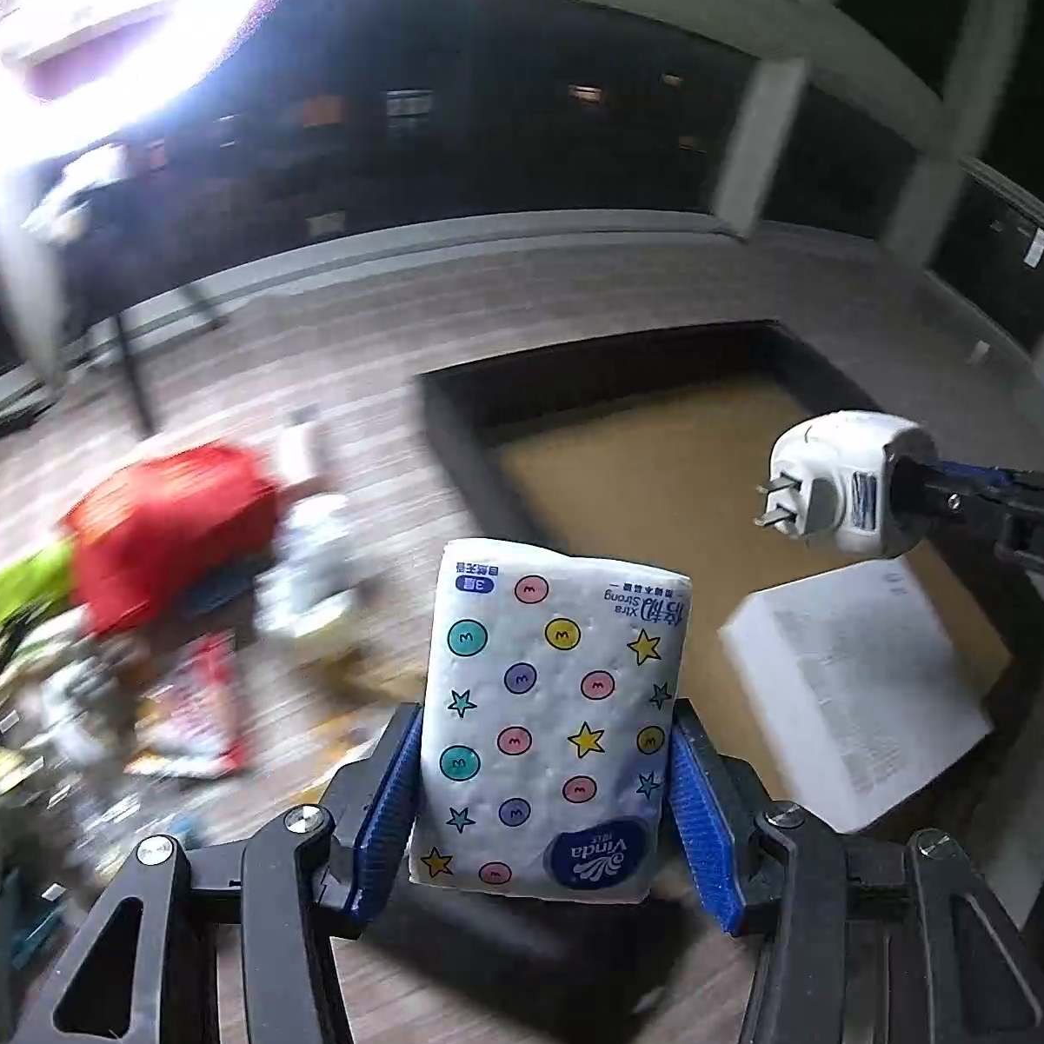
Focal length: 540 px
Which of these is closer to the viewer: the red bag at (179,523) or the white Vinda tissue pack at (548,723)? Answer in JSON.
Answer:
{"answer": "white Vinda tissue pack"}
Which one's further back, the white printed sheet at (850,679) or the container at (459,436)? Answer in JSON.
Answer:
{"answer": "container"}
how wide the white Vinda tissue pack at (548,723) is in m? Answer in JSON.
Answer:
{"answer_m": 0.052}
